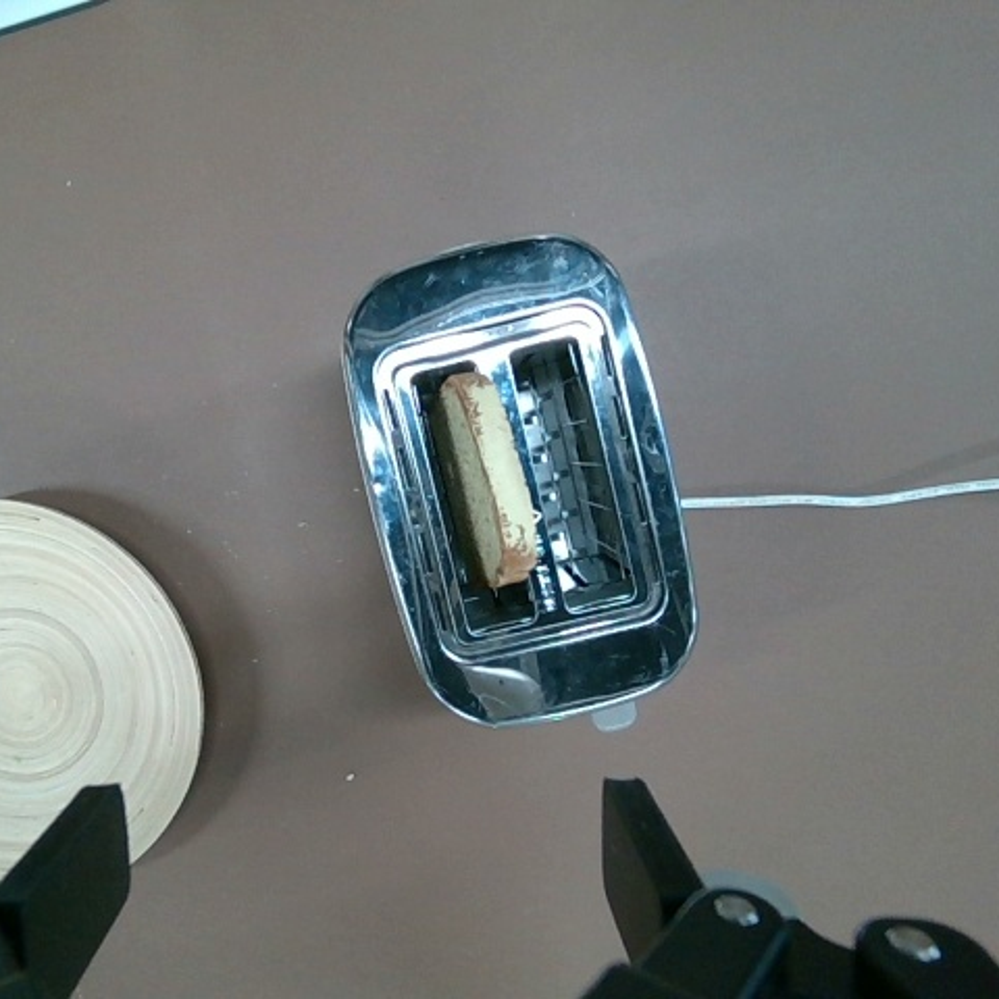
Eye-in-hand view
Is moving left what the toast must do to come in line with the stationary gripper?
Yes.
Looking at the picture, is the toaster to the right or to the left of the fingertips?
Right.
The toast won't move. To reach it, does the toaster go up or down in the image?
Up.
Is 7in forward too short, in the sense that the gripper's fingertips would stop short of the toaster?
Yes.
